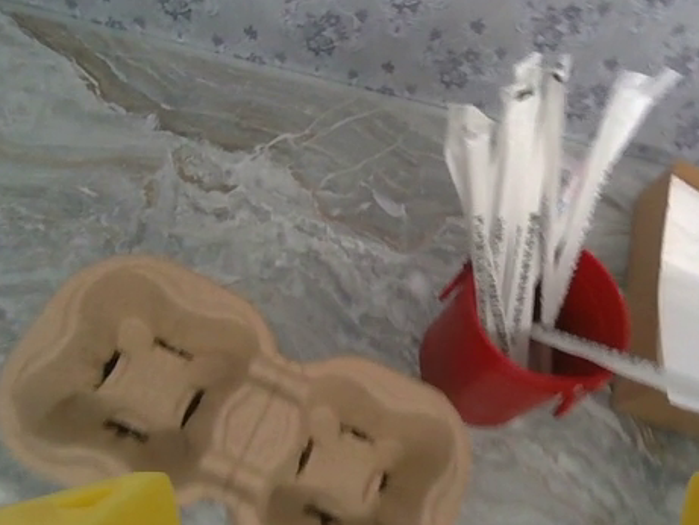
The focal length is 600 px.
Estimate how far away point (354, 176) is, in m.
0.47
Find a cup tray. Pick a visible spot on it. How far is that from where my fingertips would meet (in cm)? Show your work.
Where the fingertips would meet: pixel (428, 507), depth ≈ 9.3 cm
Cup tray: pixel (231, 427), depth ≈ 27.2 cm
Ahead = object depth - fingertip depth = 27.2 - 9.3 = 17.9 cm
Right of the fingertips ≈ -8.8 cm
Down from the fingertips ≈ 3.1 cm
Total distance = sqrt(ahead^2 + right^2 + down^2) = sqrt(17.9^2 + (-8.8)^2 + 3.1^2) = 20.2 cm
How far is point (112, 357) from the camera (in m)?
0.29
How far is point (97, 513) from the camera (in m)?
0.07
